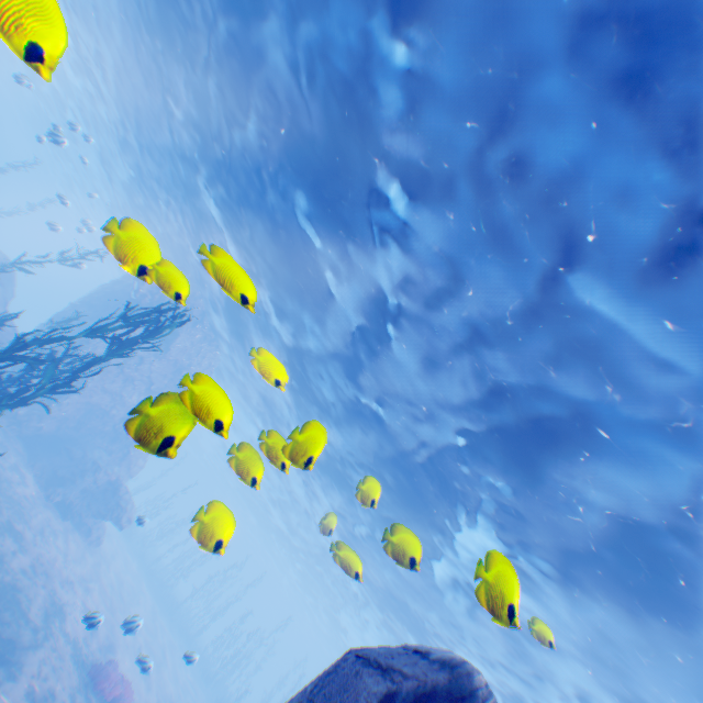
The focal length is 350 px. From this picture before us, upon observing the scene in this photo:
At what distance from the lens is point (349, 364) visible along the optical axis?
14883 mm

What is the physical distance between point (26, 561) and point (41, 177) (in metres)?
83.0

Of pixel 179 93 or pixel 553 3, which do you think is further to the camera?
pixel 179 93

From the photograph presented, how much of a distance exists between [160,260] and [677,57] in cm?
749

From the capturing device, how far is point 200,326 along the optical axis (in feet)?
88.0

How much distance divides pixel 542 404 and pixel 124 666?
21192 millimetres

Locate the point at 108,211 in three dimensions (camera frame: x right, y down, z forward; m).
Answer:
(-25.42, -14.63, 36.72)

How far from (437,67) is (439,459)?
1164 centimetres

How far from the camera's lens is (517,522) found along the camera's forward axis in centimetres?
1151

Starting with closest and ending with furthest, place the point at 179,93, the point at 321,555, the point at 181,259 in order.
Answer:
1. the point at 179,93
2. the point at 181,259
3. the point at 321,555

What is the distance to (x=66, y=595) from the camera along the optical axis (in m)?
14.4

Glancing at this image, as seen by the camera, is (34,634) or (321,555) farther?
(321,555)

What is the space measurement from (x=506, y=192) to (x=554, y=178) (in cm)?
93

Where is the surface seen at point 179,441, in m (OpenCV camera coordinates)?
(-1.42, 0.74, 2.91)

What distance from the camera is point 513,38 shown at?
20.4ft

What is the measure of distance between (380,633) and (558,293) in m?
33.9

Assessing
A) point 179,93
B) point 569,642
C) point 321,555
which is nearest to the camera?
point 569,642

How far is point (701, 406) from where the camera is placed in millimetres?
6527

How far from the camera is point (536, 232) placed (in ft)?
24.0

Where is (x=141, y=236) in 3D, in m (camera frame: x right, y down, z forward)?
(-2.22, -1.21, 3.71)

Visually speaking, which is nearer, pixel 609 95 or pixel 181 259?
pixel 609 95

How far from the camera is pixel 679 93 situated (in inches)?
201

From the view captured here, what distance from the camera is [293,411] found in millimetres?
22203
